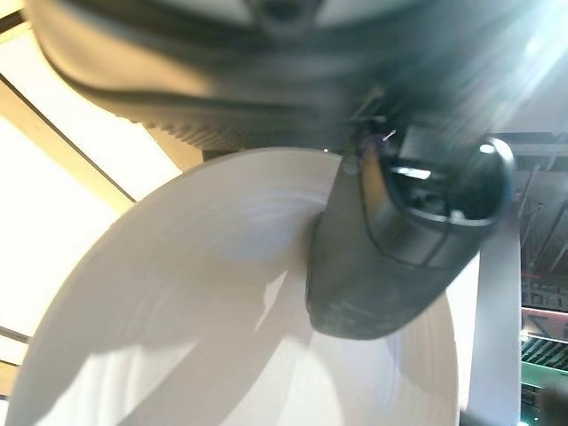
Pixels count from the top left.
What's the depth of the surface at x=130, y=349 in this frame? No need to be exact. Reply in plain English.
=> In camera coordinates, the surface at x=130, y=349 has a depth of 2 inches.
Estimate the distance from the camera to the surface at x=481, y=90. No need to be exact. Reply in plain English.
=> As far as I can tell, the surface at x=481, y=90 is 3 inches from the camera.
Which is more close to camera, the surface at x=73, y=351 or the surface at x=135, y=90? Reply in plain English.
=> Of the surface at x=73, y=351 and the surface at x=135, y=90, the lower depth value goes to the surface at x=73, y=351.
